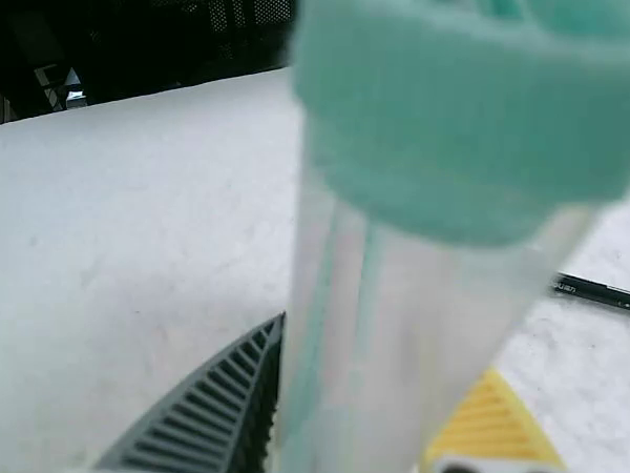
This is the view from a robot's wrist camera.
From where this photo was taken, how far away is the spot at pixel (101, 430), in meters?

The depth is 0.225 m.

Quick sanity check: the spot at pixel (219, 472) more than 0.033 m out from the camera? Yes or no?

yes

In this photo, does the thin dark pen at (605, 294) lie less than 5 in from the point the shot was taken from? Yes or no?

no

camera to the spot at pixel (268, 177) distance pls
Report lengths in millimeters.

It's about 352 mm away.

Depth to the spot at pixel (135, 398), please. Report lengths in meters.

Somewhere near 0.235 m.

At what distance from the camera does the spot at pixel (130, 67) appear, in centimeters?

The spot at pixel (130, 67) sits about 56.6 cm away.

